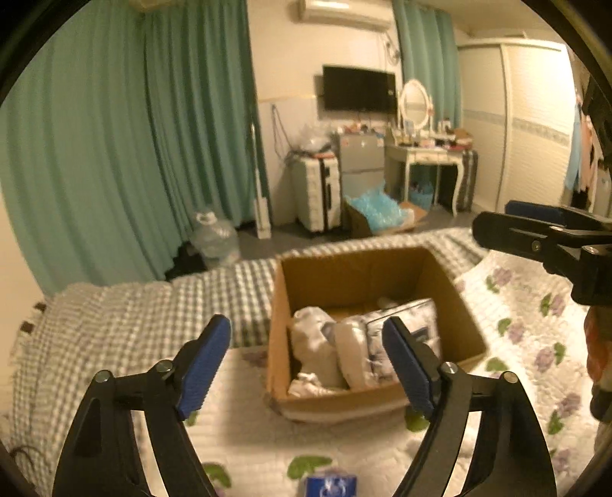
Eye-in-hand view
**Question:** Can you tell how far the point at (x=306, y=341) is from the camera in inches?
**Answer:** The depth is 10.0 inches.

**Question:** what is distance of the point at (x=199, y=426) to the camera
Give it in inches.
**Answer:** Estimated at 8.3 inches.

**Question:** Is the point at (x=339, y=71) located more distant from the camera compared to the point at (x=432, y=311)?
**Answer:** Yep

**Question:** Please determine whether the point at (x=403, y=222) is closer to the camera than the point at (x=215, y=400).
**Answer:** Nope

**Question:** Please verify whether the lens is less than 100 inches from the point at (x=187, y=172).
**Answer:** Yep

